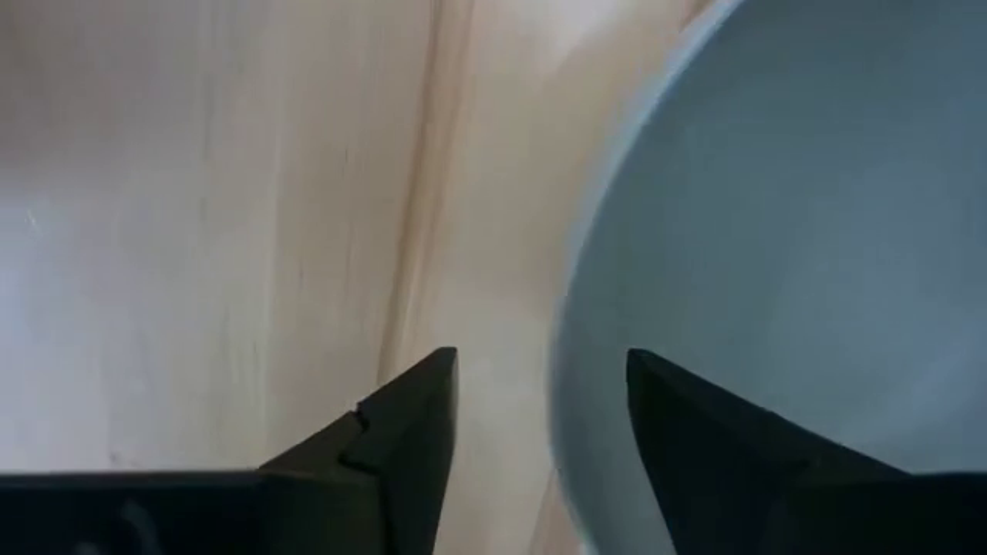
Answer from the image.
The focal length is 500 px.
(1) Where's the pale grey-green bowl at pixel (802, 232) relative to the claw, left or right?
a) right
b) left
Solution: a
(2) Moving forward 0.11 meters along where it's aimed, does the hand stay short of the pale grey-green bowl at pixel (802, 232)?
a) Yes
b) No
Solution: b
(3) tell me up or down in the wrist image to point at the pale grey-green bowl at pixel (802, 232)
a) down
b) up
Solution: b
